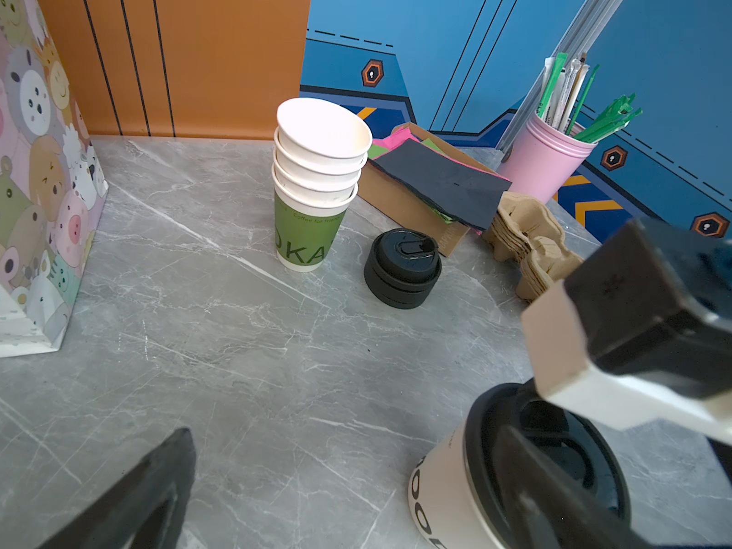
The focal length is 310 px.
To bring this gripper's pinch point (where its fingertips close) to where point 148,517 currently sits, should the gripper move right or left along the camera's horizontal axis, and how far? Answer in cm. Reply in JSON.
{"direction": "left", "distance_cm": 4.5}

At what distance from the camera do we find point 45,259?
226mm

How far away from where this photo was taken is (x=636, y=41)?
0.626 meters

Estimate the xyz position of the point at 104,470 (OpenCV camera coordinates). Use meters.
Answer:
(-0.187, 0.131, 0.210)

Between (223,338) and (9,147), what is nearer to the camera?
(9,147)

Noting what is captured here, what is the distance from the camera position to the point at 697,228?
0.595m

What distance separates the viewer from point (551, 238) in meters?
0.492

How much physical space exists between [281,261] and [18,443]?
0.825 ft

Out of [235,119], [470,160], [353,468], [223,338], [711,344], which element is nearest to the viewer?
[711,344]

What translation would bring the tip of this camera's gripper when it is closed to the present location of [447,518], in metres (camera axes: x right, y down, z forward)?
(0.058, 0.095, 0.106)

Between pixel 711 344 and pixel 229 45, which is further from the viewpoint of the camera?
pixel 229 45

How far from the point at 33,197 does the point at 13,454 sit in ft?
0.561

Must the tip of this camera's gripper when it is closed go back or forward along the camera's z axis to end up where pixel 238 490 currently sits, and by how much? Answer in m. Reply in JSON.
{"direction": "forward", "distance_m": 0.135}

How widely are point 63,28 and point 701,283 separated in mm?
587

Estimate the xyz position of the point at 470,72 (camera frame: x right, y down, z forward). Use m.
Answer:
(0.217, -0.396, 0.657)

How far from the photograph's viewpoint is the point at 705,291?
68mm

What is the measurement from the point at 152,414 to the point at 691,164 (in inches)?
34.65

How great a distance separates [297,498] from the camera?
0.240m

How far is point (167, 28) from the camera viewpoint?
0.387 metres

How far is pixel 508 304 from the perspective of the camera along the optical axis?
45.4 centimetres

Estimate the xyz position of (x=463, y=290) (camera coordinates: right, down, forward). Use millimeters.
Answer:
(135, 21, 443)

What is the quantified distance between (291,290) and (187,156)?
0.870 feet

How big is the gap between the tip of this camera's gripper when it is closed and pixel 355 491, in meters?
0.199

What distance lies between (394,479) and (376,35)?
596 millimetres

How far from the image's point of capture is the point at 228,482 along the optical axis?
231 mm

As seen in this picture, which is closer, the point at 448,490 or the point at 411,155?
the point at 448,490

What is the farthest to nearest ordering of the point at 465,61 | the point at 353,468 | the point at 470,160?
the point at 465,61, the point at 470,160, the point at 353,468
